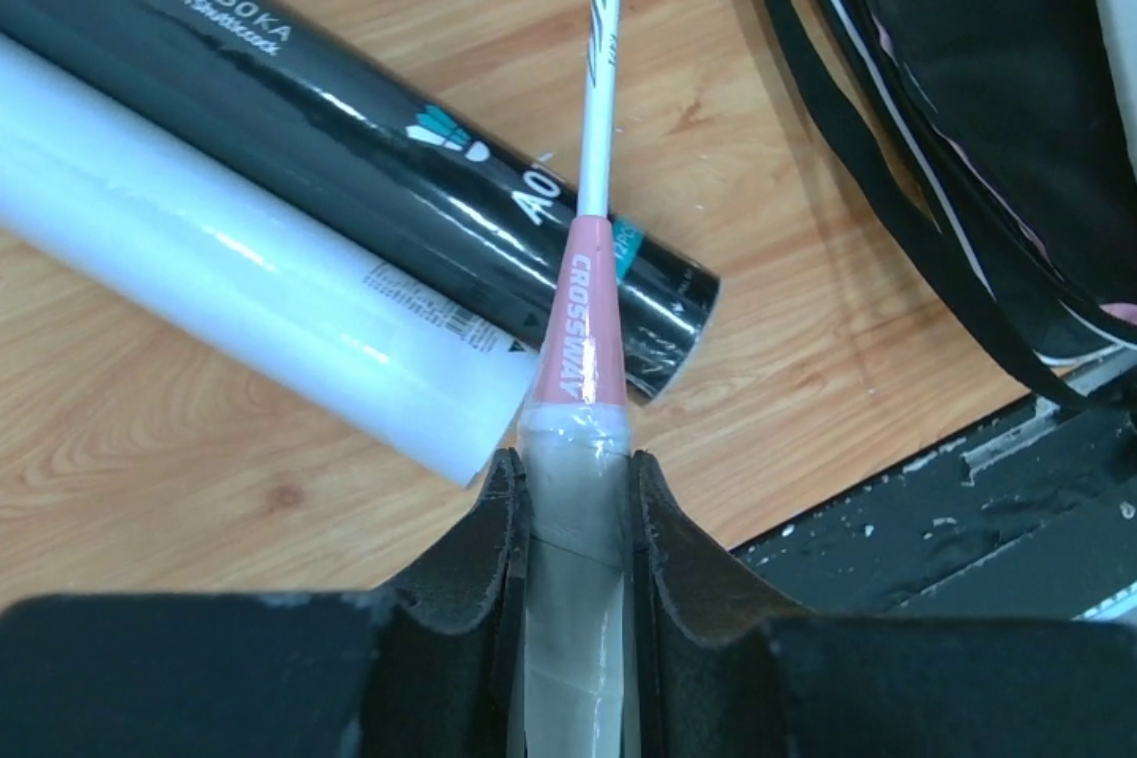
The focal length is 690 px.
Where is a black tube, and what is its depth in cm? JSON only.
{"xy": [221, 67], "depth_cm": 24.4}
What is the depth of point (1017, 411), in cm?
36.3
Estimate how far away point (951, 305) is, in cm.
30.1
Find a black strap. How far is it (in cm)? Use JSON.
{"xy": [934, 253], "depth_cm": 30.4}
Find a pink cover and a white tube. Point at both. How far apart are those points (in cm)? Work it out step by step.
Pink cover: at (580, 378), depth ≈ 13.3 cm
White tube: at (27, 146), depth ≈ 23.7 cm
Gap across the image ≈ 21.3 cm
Depth gap = 23.7 - 13.3 = 10.4 cm
Total distance = sqrt(gap across the image^2 + depth gap^2) = sqrt(21.3^2 + 10.4^2) = 23.7 cm
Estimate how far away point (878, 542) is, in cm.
34.8
